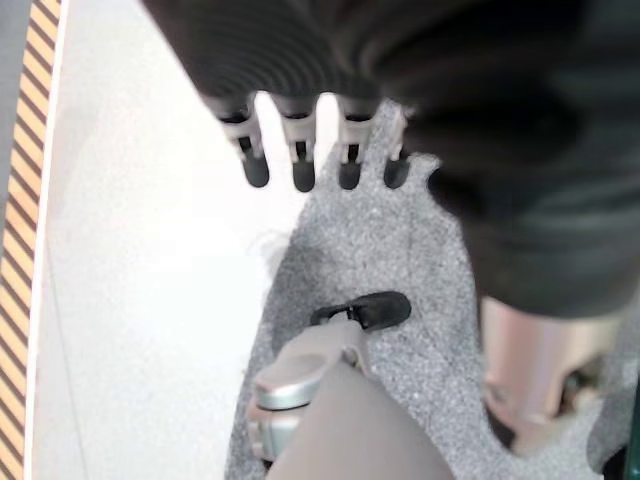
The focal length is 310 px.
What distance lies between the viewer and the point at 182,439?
2.035 feet

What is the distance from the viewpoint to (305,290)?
0.621 m

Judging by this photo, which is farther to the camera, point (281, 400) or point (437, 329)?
point (437, 329)

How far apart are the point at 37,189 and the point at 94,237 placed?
0.542 feet

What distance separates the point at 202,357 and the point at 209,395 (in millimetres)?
77

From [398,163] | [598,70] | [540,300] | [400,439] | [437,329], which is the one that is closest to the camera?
[598,70]

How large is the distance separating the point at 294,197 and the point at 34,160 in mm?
564

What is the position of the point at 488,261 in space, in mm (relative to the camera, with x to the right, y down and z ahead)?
(32, 1, 62)

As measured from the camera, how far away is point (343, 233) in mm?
622

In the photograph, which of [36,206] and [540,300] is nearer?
[540,300]

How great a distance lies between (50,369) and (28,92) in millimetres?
590

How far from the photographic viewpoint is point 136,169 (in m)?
0.643

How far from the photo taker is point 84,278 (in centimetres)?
64.4

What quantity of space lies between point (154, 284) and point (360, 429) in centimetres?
59.6

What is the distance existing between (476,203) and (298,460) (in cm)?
15.5

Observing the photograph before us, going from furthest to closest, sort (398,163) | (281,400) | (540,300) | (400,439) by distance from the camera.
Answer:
(281,400), (398,163), (400,439), (540,300)

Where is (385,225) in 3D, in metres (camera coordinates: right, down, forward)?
(0.115, -0.065, 0.620)

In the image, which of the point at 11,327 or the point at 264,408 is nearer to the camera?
the point at 264,408

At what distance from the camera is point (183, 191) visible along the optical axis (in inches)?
25.09

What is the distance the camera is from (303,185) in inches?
8.38

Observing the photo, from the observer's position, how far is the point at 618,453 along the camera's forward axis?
569mm

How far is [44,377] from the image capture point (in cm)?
63.9

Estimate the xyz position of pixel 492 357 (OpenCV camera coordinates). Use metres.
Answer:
(0.043, 0.026, 0.081)
